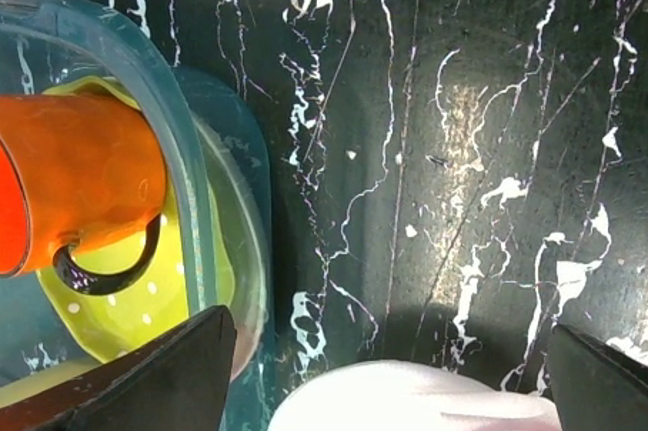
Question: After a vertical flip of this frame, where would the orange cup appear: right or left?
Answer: Left.

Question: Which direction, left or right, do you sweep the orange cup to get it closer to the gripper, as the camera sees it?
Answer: Right.

